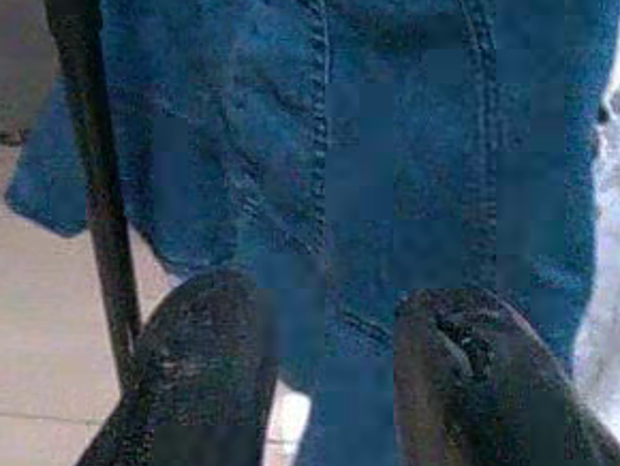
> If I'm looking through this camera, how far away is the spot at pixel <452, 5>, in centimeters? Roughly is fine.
About 30cm.
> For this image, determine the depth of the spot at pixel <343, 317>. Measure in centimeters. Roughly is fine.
About 42cm.
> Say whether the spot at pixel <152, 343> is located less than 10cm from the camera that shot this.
Yes
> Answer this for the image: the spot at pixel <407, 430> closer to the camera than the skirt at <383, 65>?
Yes
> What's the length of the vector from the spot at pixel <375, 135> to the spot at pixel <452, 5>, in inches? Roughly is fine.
roughly 3in
